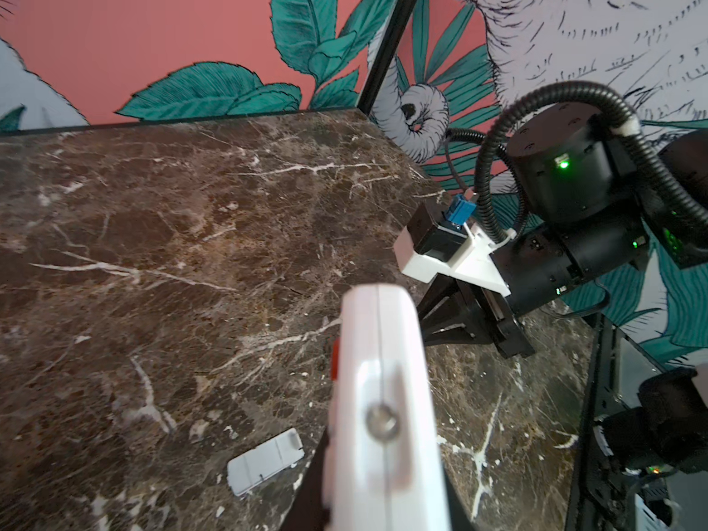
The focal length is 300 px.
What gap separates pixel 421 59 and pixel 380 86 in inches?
4.98

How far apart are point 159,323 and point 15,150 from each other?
25.0 centimetres

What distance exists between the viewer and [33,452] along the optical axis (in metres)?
0.228

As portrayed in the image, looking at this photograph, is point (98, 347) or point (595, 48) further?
point (595, 48)

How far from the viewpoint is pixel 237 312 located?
339 millimetres

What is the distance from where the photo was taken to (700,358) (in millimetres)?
549

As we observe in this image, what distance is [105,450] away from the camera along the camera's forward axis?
0.241 meters

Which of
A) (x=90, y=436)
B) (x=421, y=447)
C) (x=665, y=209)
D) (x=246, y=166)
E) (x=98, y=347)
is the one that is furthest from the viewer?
(x=246, y=166)

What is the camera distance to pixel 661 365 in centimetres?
59.5

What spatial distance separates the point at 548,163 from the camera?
18.3cm

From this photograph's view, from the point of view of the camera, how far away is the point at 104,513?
22.3 centimetres

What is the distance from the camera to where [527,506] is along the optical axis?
1.085 ft

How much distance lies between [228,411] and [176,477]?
23.4 centimetres

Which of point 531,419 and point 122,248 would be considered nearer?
point 122,248

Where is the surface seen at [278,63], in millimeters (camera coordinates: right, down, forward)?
(-139, -354, 576)

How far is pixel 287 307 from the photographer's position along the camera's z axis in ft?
1.196

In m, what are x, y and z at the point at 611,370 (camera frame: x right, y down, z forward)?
(0.468, 0.178, 0.527)

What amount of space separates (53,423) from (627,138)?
42.2 cm

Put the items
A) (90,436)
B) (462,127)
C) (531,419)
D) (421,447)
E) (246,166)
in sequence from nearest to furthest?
(421,447) < (90,436) < (531,419) < (246,166) < (462,127)

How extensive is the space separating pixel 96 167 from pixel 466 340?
17.78 inches

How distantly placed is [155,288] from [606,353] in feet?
2.391

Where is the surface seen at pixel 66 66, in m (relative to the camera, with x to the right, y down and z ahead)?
(-0.342, -0.223, 0.383)

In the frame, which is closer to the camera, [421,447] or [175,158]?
[421,447]
